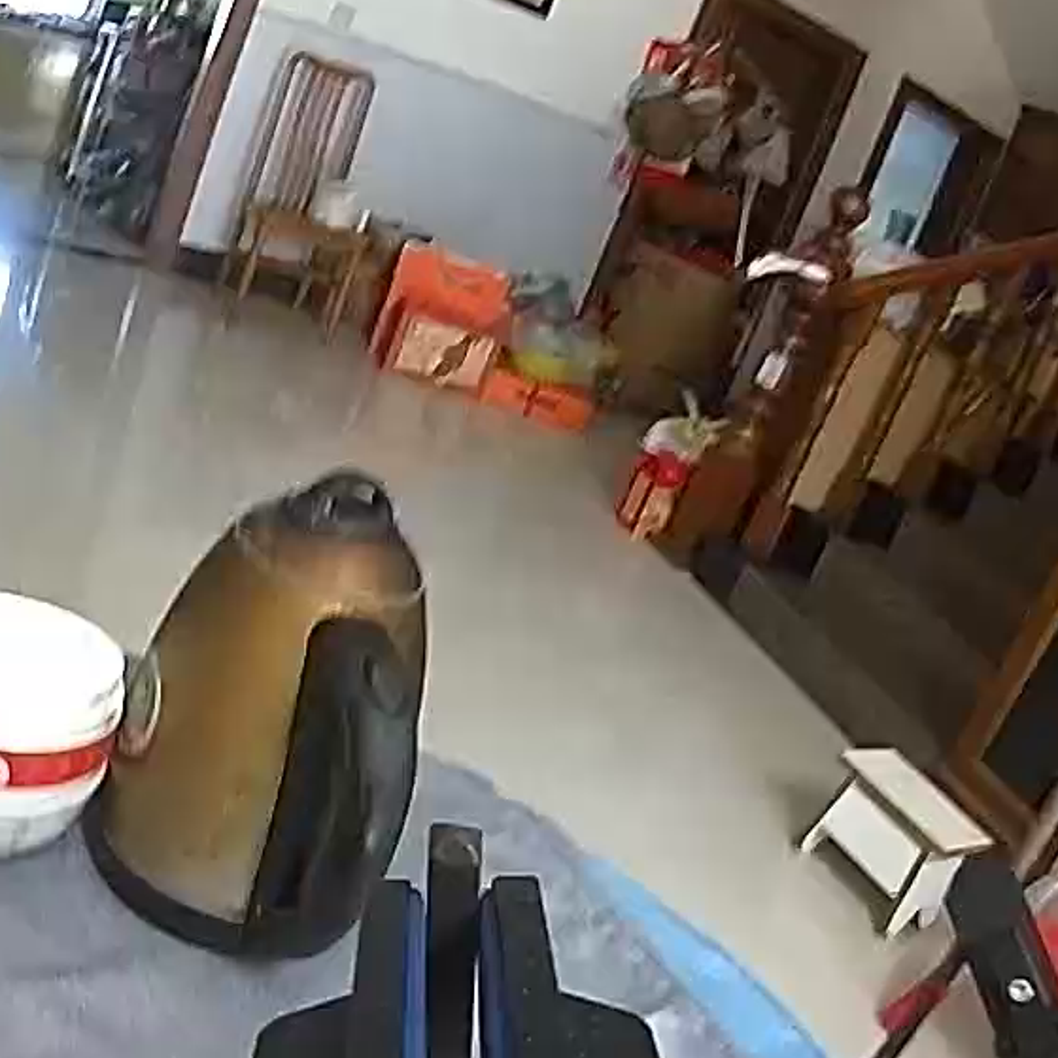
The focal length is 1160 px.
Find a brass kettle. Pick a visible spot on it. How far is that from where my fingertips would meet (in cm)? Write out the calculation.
Where the fingertips would meet: pixel (428, 918), depth ≈ 13.1 cm
Brass kettle: pixel (248, 815), depth ≈ 53.5 cm
Ahead = object depth - fingertip depth = 53.5 - 13.1 = 40.4 cm
Right of the fingertips ≈ -8.5 cm
Down from the fingertips ≈ 5.8 cm
Straight-line distance = √(ahead² + right² + down²) = √(40.4² + (-8.5)² + 5.8²) = 41.7 cm
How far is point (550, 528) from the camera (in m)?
3.33
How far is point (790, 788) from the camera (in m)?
2.38
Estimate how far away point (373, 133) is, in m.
4.46
